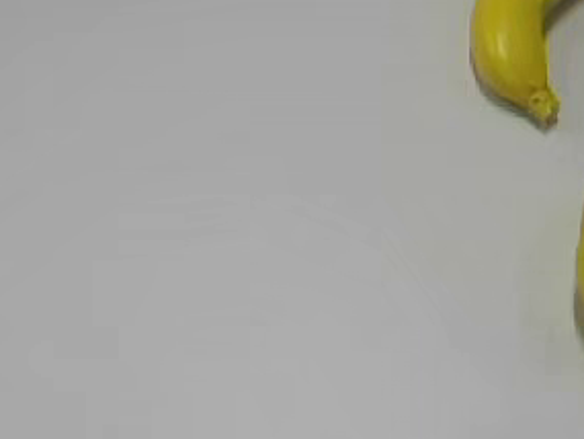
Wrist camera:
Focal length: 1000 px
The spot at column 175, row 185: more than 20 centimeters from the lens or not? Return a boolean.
True
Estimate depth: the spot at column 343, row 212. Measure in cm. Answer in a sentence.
The z-distance from the camera to the spot at column 343, row 212 is 41.9 centimeters.
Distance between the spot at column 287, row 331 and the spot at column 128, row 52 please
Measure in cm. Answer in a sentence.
From the spot at column 287, row 331 to the spot at column 128, row 52 it is 18.6 centimeters.
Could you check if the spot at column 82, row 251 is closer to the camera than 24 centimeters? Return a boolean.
False
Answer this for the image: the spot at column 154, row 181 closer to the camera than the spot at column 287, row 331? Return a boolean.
False
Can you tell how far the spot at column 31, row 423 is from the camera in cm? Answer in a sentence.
From the look of it, the spot at column 31, row 423 is 37.7 centimeters from the camera.
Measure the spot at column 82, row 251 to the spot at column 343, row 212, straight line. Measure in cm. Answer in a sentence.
In the real scene, the spot at column 82, row 251 and the spot at column 343, row 212 are separated by 10.8 centimeters, point to point.
